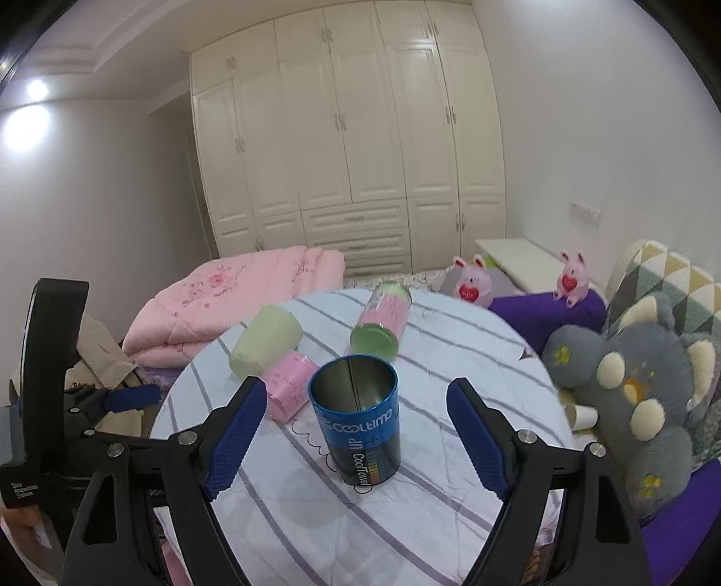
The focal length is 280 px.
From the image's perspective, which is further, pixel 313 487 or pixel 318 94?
pixel 318 94

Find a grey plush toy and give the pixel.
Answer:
(631, 387)

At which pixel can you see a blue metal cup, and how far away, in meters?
(358, 424), 0.177 meters

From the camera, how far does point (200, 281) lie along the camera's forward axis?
49.26 inches

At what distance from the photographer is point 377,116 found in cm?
163.1

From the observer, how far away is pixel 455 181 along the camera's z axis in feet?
5.947

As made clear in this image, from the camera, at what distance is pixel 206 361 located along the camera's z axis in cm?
42.7

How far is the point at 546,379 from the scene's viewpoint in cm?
29.4

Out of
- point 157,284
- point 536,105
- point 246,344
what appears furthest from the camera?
point 157,284

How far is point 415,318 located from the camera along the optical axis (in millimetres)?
465

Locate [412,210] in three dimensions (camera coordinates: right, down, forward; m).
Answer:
(0.426, -0.738, 1.951)

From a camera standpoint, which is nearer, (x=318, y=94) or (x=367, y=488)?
(x=367, y=488)

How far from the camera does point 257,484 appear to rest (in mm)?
223

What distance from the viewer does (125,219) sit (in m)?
1.954

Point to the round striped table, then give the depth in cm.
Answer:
(450, 360), 35.7 cm

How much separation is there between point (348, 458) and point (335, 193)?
1.993 meters

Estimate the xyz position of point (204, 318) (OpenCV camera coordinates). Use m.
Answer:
(-0.558, 0.034, 0.920)

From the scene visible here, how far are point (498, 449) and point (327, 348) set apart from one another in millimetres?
362

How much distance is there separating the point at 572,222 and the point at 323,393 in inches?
59.20

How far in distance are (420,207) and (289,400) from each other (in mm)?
1939
